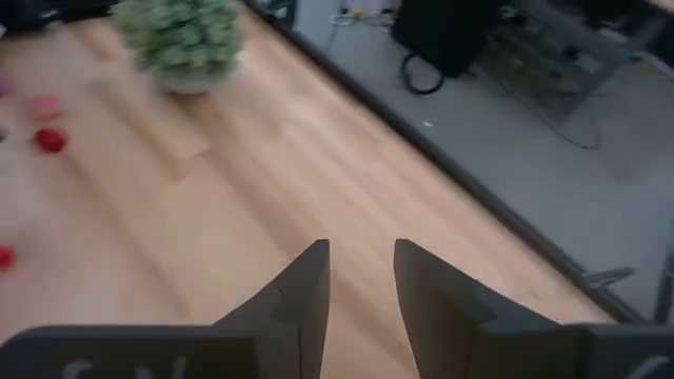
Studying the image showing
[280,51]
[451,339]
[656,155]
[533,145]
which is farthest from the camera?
[656,155]

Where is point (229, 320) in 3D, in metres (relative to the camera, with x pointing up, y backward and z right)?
(-0.023, -0.060, -0.019)

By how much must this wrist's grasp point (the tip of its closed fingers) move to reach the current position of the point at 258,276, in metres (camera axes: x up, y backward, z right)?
(-0.071, -0.246, -0.089)

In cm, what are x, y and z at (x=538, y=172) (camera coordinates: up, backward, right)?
(11.3, -204.9, 124.0)

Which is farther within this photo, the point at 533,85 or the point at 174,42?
the point at 533,85

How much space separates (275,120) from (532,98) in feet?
8.715

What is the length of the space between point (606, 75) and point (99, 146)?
265.8 cm

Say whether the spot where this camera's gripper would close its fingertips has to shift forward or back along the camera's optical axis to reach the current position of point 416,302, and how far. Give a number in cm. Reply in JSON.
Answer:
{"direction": "back", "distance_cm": 2.5}

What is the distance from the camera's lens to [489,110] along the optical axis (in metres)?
2.281

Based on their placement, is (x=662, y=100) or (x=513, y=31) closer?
(x=513, y=31)

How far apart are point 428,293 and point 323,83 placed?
1.771 feet

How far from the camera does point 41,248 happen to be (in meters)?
0.314

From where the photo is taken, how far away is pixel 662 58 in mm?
3355

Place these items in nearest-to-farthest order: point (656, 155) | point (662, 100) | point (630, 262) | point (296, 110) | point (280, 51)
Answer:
point (296, 110) → point (280, 51) → point (630, 262) → point (656, 155) → point (662, 100)

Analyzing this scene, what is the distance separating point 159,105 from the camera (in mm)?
452

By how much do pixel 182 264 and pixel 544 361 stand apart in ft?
1.155

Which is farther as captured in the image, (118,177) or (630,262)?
(630,262)

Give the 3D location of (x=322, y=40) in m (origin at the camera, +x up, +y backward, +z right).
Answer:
(0.986, -2.228, -0.074)

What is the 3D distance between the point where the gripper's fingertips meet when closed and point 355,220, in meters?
0.322

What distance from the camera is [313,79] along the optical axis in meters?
0.574

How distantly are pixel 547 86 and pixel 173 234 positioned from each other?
3156 millimetres

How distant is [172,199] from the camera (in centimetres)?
37.9

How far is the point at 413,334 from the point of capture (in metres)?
0.088

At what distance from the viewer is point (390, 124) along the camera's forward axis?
1.814ft

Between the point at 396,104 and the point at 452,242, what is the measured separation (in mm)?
1706

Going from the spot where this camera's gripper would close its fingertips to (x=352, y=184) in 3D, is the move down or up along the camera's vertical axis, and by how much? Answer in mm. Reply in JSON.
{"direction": "up", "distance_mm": 27}

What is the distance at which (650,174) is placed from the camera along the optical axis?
239.4 centimetres
